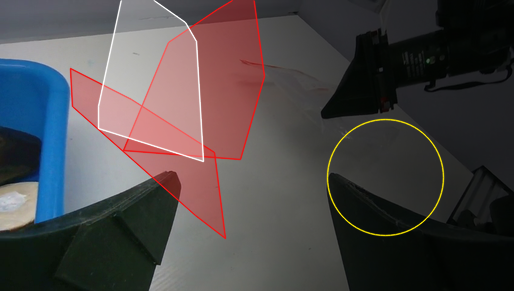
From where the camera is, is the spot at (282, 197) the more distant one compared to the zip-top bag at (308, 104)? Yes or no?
No.
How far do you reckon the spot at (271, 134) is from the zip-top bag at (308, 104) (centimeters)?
14.1 centimetres.
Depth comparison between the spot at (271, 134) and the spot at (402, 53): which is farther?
The spot at (271, 134).
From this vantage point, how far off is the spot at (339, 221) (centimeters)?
12.4 centimetres.
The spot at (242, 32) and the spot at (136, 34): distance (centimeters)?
26.6 centimetres.
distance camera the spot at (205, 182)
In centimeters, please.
40.2 centimetres.
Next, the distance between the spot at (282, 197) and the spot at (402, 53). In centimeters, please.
26.6 centimetres.
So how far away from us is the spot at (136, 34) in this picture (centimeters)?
54.8 centimetres.
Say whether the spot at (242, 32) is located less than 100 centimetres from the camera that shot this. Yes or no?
Yes.
